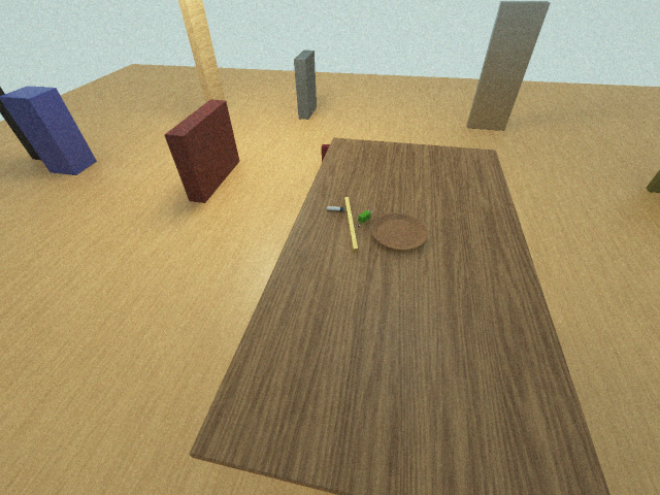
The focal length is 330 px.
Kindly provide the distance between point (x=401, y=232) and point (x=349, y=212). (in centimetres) 20cm
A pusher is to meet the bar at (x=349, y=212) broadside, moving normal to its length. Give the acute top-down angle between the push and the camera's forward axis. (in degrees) 86 degrees
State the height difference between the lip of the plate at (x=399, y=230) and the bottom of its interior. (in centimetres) 1cm
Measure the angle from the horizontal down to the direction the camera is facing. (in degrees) 43 degrees
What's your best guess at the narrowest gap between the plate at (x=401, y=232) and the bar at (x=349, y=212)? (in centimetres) 6cm
